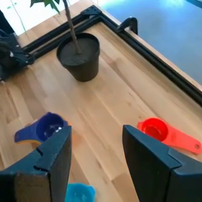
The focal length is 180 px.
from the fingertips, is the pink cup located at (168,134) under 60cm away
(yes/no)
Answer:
Yes
